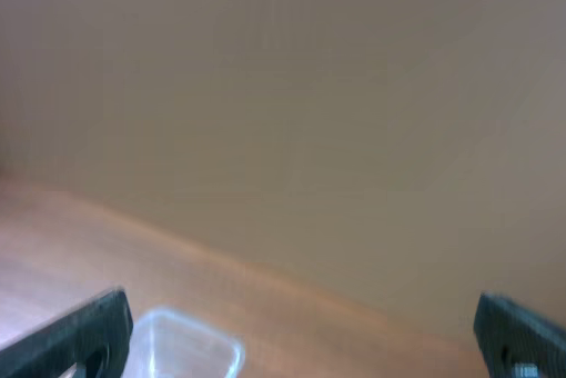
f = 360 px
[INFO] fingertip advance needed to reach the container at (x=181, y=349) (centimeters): 23
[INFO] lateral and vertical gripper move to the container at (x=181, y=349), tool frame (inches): left: 6; down: 11
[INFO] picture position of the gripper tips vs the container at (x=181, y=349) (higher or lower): higher
